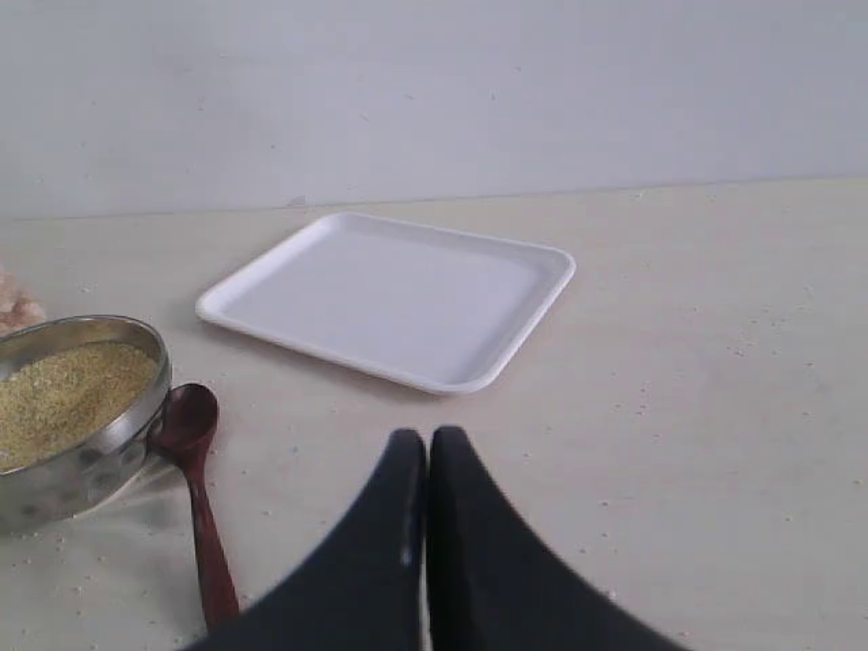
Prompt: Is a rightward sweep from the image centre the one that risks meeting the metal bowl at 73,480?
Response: no

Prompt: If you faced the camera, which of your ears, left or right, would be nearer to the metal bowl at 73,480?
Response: right

